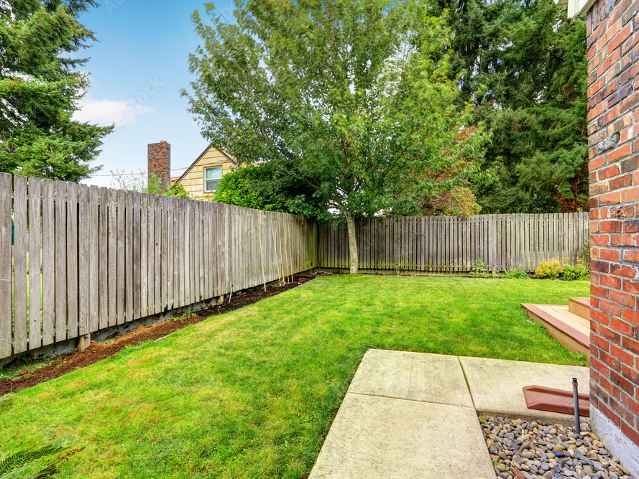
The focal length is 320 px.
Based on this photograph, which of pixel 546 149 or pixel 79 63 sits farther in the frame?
pixel 546 149

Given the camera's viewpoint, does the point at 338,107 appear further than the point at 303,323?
Yes

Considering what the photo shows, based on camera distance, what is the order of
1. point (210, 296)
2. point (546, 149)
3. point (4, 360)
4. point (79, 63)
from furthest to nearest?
1. point (546, 149)
2. point (79, 63)
3. point (210, 296)
4. point (4, 360)

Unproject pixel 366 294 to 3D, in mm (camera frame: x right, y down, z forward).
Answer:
(859, 998, 5848)

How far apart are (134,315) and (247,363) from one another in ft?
5.58

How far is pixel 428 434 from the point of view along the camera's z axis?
1.73m

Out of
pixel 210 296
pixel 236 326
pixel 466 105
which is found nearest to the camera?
pixel 236 326

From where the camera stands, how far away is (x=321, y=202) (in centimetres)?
844

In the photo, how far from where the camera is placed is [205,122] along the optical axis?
320 inches

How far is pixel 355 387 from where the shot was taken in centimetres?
229

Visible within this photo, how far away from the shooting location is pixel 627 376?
1544 millimetres

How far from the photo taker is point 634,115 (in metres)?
1.47

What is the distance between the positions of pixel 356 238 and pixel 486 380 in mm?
7388

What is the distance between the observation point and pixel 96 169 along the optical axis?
28.8 feet

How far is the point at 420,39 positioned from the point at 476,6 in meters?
8.98

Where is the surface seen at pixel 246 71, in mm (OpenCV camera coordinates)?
(-1778, -4097, 7708)

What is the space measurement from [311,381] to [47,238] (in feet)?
8.31

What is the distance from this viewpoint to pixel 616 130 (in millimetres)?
1591

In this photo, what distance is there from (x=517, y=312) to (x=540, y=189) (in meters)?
9.61

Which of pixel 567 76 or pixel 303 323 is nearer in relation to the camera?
pixel 303 323

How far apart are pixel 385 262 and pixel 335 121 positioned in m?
4.43

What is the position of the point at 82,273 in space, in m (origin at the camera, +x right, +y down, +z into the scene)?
(-2.26, 0.32, 2.96)

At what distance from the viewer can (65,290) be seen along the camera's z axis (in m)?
2.81
